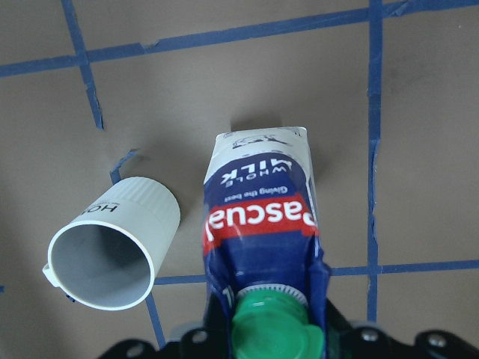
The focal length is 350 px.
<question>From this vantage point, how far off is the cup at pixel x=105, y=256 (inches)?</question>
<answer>12.9 in</answer>
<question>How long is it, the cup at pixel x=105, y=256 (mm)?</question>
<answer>117 mm</answer>
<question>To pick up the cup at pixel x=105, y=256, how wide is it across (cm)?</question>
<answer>7.7 cm</answer>
